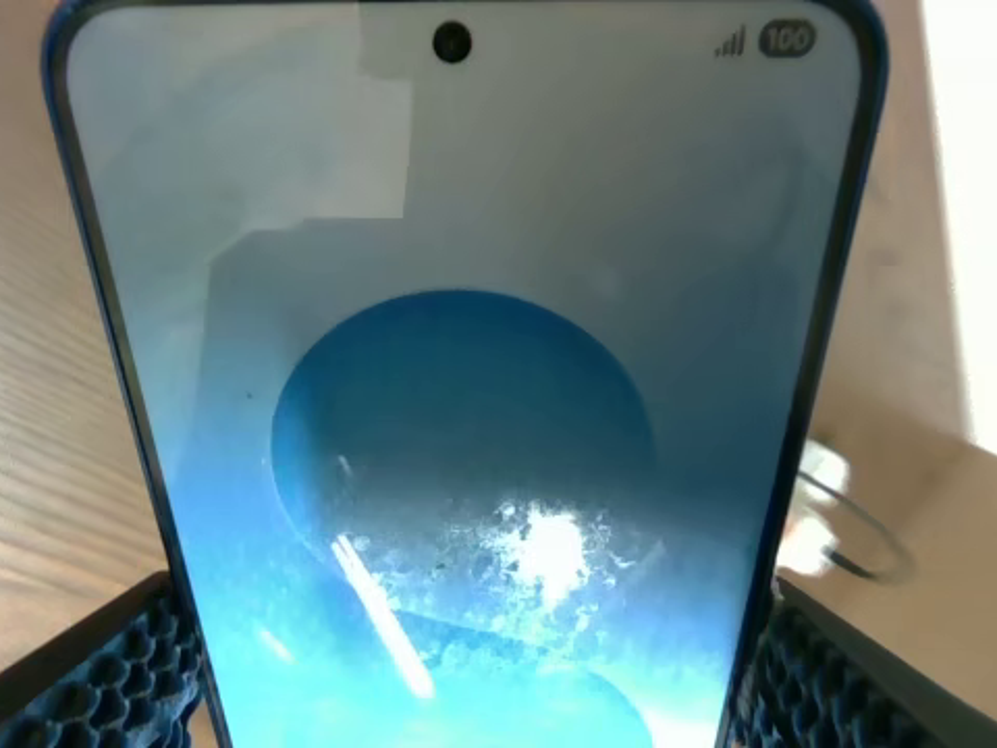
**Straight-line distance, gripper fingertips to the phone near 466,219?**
0.057 meters.

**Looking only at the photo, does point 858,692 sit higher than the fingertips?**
No.

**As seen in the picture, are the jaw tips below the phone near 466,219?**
Yes.

